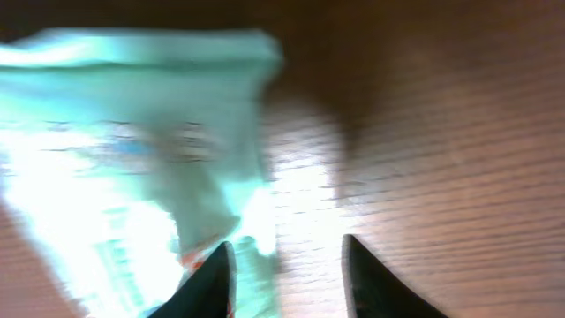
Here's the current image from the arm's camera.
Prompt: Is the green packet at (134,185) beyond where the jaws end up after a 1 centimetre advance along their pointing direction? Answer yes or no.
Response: Yes

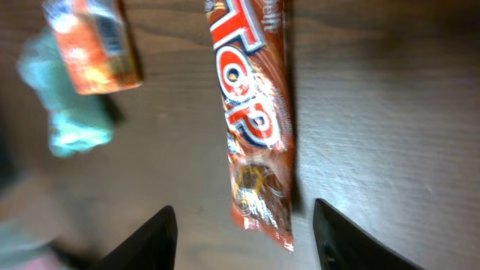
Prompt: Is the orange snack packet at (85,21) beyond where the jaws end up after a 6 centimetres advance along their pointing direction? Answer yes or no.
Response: Yes

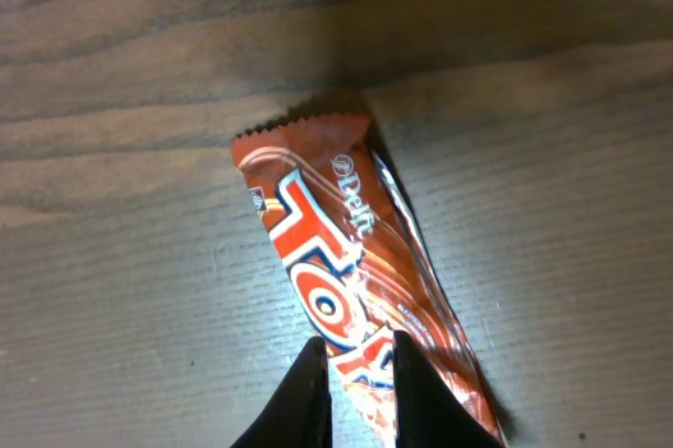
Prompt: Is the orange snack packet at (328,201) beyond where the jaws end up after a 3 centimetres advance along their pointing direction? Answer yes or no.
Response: Yes

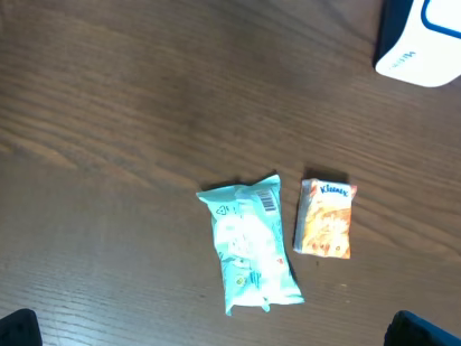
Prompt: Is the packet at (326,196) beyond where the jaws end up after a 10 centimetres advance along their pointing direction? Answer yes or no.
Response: Yes

